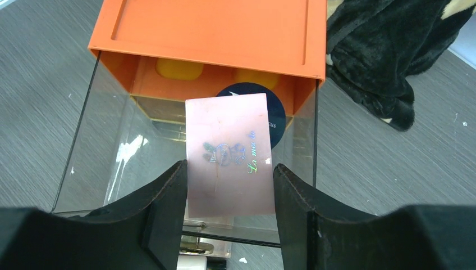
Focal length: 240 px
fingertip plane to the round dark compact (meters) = 0.08
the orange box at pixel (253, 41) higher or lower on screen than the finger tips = higher
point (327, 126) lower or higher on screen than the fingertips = higher
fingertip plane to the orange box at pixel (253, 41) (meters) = 0.08
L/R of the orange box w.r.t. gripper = right
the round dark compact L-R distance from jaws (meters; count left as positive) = -0.01
